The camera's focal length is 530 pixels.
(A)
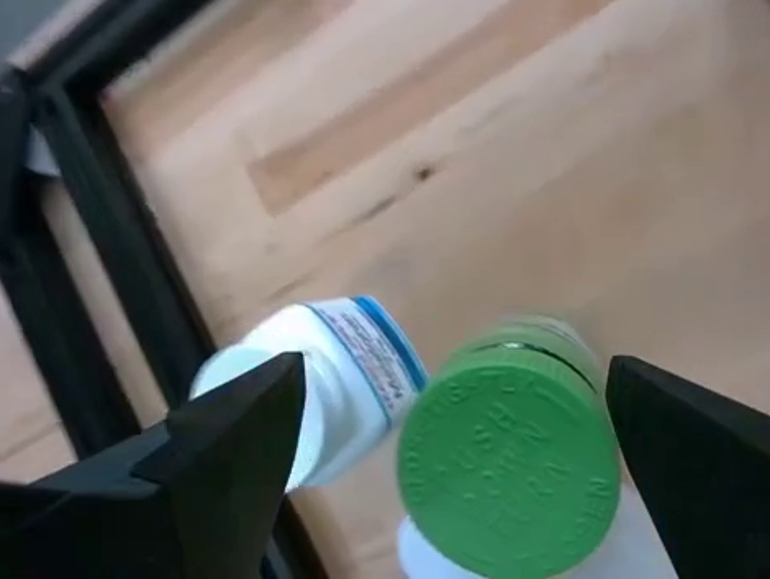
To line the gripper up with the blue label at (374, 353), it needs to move 1 inch to the left.
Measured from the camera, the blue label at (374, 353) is 7 inches away.
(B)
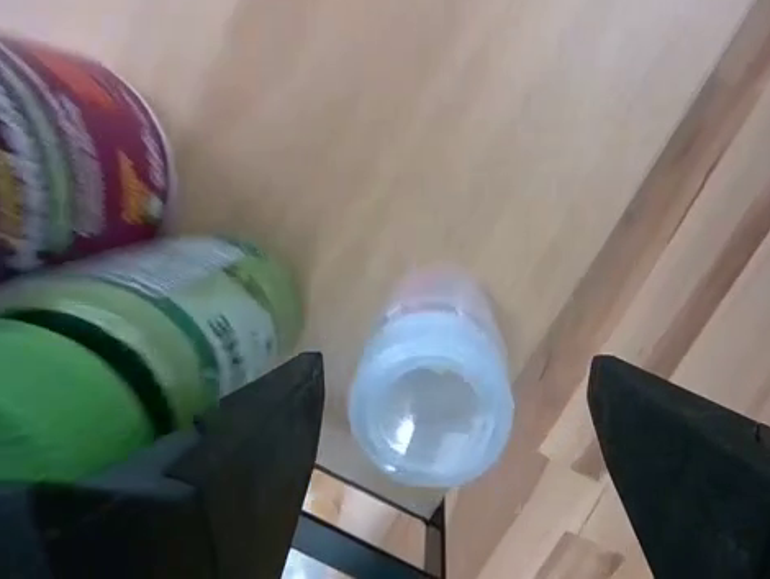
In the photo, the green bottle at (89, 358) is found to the left of the gripper.
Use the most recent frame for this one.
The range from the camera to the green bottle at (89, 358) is 3 inches.
